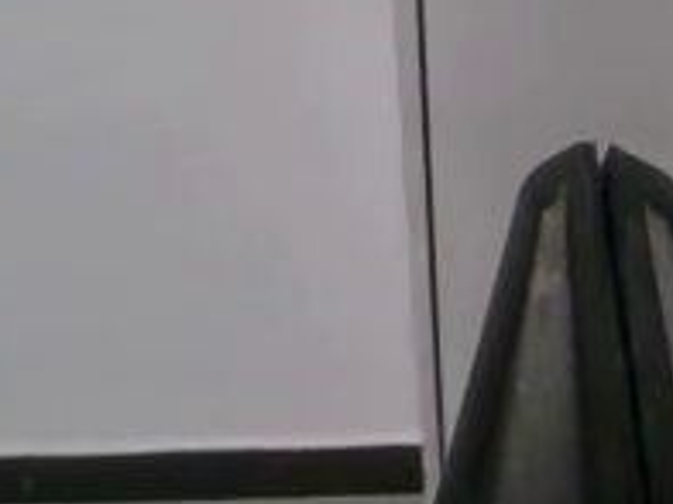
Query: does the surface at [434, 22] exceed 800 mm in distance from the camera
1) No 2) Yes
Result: 1) No
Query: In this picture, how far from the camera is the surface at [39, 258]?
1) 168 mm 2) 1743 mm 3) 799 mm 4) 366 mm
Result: 3) 799 mm
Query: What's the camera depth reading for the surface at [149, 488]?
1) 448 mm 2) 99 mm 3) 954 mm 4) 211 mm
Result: 3) 954 mm
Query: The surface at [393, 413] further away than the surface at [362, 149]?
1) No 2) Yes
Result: 2) Yes
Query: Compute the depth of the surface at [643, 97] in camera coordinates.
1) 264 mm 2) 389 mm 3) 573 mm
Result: 2) 389 mm
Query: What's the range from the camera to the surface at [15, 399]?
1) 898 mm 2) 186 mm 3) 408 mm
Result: 1) 898 mm
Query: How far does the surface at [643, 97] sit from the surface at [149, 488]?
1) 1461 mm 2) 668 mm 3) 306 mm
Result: 2) 668 mm
